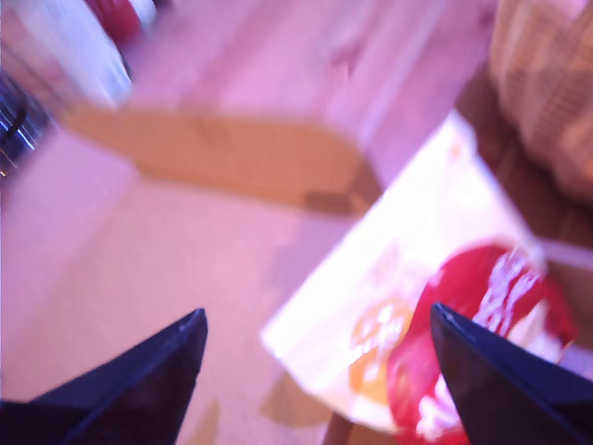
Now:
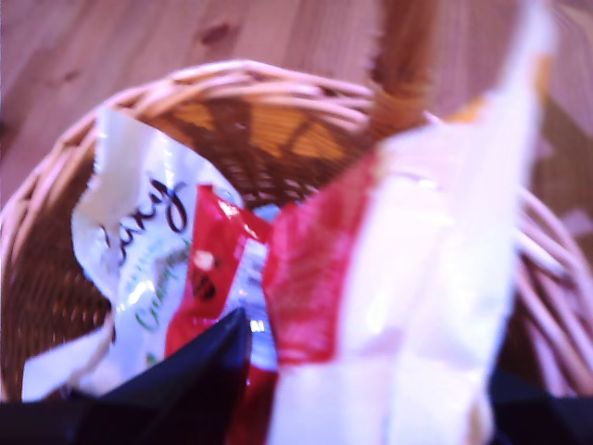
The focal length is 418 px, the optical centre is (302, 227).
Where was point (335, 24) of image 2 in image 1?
out of view
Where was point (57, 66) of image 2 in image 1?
out of view
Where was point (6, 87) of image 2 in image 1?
out of view
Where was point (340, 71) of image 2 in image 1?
out of view
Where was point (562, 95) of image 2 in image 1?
out of view
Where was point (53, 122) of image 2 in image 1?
out of view
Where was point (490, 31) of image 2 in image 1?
out of view
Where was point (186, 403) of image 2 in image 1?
on the gripper
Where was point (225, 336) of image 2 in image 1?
on the gripper
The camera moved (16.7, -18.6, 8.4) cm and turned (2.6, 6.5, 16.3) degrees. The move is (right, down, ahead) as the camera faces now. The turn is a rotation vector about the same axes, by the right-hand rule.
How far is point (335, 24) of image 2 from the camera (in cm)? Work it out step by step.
In image 1: out of view, so can't triangulate
Depth ≈ 34.2 cm
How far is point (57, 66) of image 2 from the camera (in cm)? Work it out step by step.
In image 1: out of view, so can't triangulate
Depth ≈ 40.9 cm
